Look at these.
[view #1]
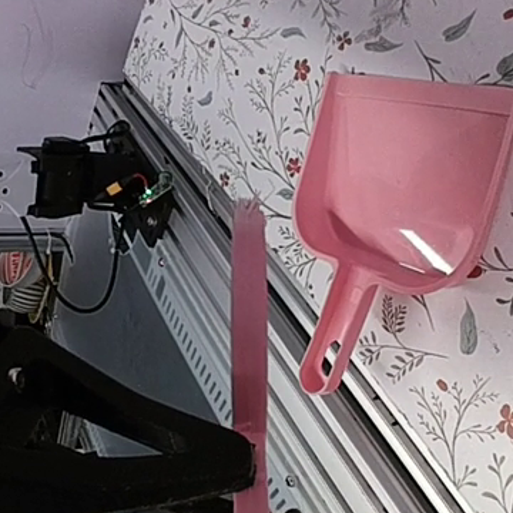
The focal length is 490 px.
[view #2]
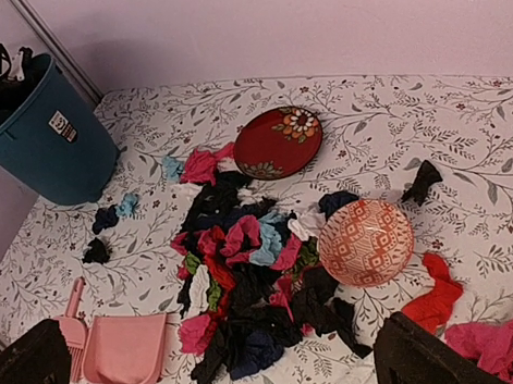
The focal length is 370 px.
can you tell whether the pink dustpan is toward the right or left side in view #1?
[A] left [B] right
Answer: [B]
